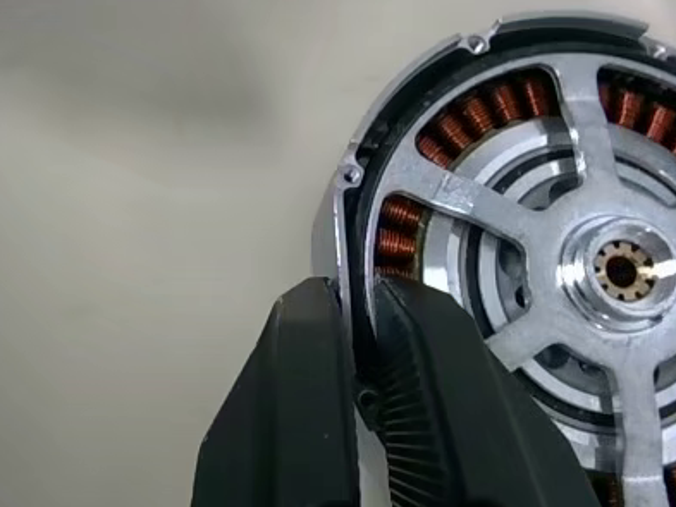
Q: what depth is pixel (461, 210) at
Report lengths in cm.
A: 10.5 centimeters
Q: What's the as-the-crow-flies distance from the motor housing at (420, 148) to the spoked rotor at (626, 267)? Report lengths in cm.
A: 3.5 centimeters
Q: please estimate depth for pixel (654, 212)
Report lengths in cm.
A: 10.7 centimeters
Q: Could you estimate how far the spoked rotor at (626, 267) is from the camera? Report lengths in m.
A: 0.106 meters
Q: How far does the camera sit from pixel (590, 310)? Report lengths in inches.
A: 4.1 inches
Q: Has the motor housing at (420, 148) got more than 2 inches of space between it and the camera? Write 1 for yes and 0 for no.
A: 1
